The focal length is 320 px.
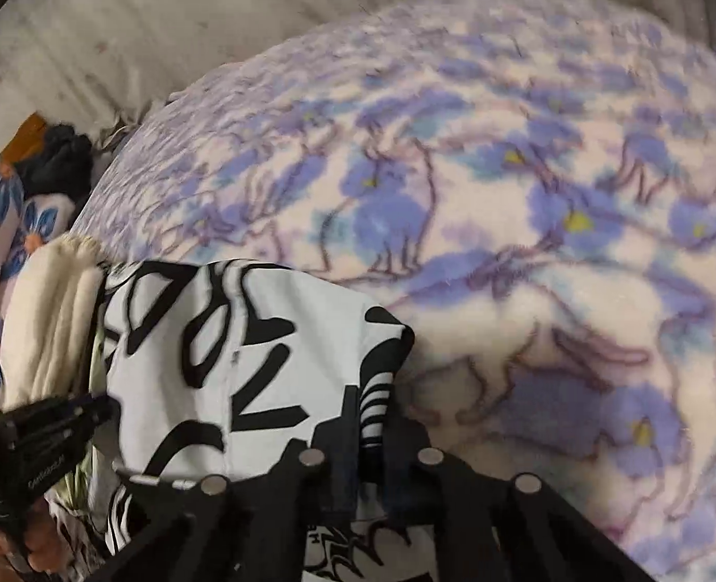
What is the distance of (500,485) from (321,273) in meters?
0.14

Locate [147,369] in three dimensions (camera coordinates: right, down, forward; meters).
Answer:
(-0.126, 0.044, 0.156)

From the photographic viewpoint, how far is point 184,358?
6.48 inches

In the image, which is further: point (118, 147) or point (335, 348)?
point (118, 147)

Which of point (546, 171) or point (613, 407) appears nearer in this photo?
point (613, 407)

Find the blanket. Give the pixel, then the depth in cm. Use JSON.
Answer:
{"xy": [549, 212], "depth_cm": 14.2}

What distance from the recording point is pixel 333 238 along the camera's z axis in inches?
7.41

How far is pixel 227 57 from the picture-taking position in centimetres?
77.9

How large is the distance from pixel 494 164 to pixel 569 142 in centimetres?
6.0

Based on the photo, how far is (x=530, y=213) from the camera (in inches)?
5.74

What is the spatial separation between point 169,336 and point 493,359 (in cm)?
17.7

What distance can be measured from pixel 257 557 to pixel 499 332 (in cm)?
12.1

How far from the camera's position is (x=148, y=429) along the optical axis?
5.50 inches

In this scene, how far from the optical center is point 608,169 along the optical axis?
137mm

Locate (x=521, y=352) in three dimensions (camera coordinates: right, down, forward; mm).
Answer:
(68, 25, 119)

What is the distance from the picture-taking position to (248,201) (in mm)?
243

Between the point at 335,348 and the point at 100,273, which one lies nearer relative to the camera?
the point at 335,348

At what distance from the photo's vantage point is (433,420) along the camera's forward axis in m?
0.12
